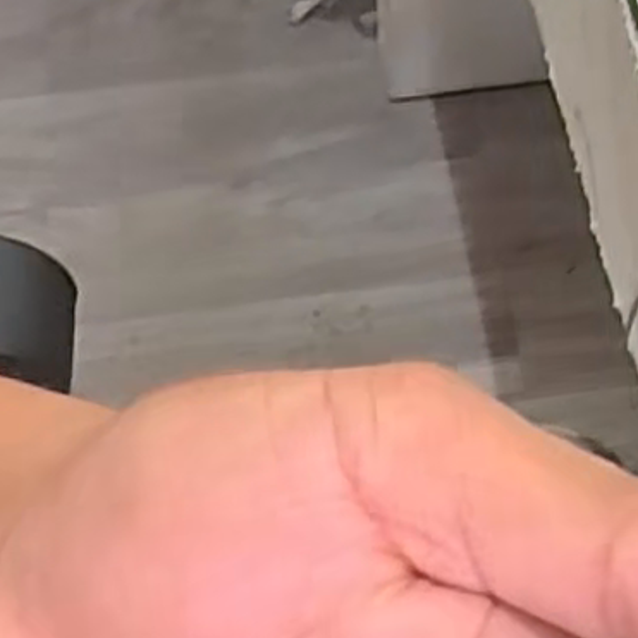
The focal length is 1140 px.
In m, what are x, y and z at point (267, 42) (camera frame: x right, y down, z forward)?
(-0.061, -0.342, 1.424)

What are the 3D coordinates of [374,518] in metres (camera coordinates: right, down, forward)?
(0.007, 0.024, 0.139)

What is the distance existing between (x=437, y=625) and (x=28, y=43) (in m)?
1.300

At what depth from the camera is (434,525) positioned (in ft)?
0.451

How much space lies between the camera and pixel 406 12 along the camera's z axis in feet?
4.355

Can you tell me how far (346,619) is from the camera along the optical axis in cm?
13.9

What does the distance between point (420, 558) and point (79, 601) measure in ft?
0.166

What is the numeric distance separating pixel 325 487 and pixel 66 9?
137.0 centimetres

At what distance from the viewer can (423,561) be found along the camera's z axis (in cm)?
14.0

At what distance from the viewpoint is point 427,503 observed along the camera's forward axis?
13.7cm

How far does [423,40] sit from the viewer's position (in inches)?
52.62

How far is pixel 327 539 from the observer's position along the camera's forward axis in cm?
13.7

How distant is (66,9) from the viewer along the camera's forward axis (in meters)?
1.418

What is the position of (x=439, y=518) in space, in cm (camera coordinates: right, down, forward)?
(1.5, 2.4, 13.7)

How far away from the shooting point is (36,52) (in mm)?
1336
